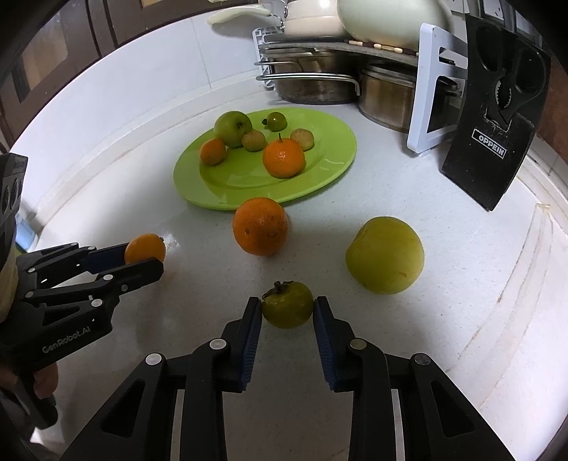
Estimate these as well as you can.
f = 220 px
Between the round orange at (x=145, y=247) and the green apple at (x=233, y=123), which is at greater depth? Reply in plain English. Of the round orange at (x=145, y=247) and the green apple at (x=233, y=123), the camera is farther from the green apple.
The bright orange at (x=259, y=221) — how wide is it in reality? Reply in plain English. The span of the bright orange at (x=259, y=221) from edge to edge is 40mm.
What's the camera's distance to the lime green plate? Reply in plain English. From the lens, the lime green plate is about 218mm away.
Say the depth of the bright orange at (x=259, y=221). Reply in plain English. Looking through the camera, the bright orange at (x=259, y=221) is about 146mm away.
